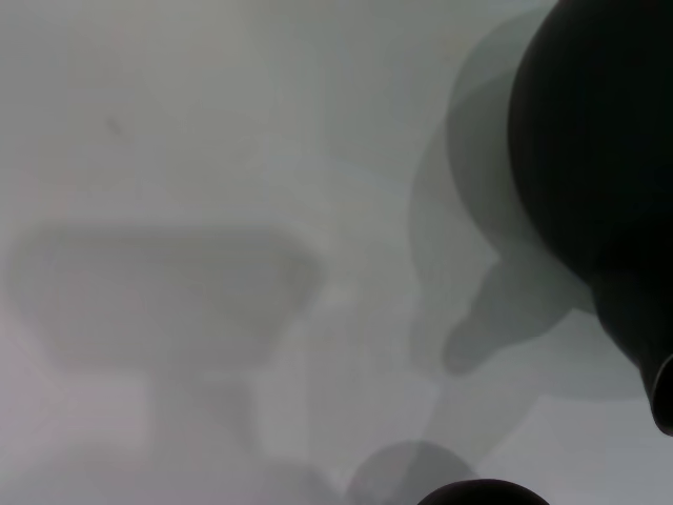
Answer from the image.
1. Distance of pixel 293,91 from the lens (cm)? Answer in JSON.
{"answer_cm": 24.5}
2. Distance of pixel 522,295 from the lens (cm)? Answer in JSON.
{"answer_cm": 23.0}
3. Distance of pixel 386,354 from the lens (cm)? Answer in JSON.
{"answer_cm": 22.0}
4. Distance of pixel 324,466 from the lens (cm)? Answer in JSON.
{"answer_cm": 20.9}
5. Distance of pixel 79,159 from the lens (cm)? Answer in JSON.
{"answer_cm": 23.2}
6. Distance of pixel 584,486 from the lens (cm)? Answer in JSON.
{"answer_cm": 21.3}
